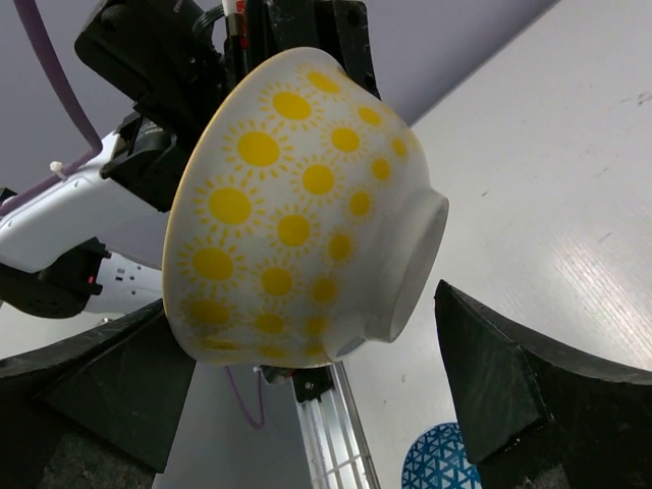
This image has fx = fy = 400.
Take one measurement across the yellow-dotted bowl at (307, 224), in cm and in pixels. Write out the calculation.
Actual span: about 9.2 cm
Edge pixels: (249, 362), (361, 89)
Span in pixels = sqrt((361 - 249)^2 + (362 - 89)^2) = 295 px
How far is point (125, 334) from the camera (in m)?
0.095
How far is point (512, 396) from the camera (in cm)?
8.2
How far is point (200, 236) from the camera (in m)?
0.100
